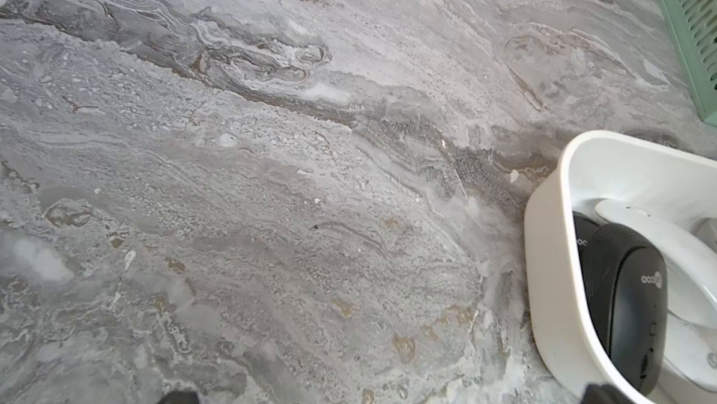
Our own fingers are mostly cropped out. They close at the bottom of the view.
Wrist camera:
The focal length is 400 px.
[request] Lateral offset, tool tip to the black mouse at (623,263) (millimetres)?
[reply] 132 millimetres right
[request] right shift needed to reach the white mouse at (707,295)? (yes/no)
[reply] yes
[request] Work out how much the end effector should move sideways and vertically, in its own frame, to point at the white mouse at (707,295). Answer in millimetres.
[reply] 195 millimetres right, 87 millimetres down
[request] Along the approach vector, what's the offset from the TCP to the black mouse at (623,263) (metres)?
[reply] roughly 0.12 metres
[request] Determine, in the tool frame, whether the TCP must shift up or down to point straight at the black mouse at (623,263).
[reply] down
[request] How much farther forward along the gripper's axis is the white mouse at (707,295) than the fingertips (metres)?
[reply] roughly 0.13 metres
